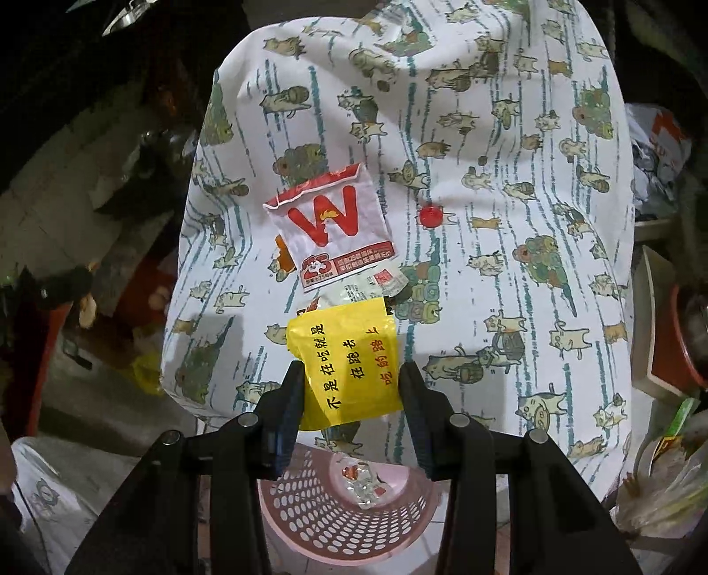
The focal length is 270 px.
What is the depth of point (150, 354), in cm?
43.1
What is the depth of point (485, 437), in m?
0.07
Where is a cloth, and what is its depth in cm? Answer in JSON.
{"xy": [509, 133], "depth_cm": 24.0}
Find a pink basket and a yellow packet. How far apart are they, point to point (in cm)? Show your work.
Pink basket: pixel (309, 521), depth ≈ 30.4 cm
Yellow packet: pixel (347, 361), depth ≈ 12.4 cm
Gap across the image ≈ 31.5 cm
Depth gap = 30.4 − 12.4 = 18.0 cm
Straight-line distance = √(gap across the image² + depth gap²) = √(31.5² + 18.0²) = 36.3 cm
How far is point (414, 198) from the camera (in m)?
0.32
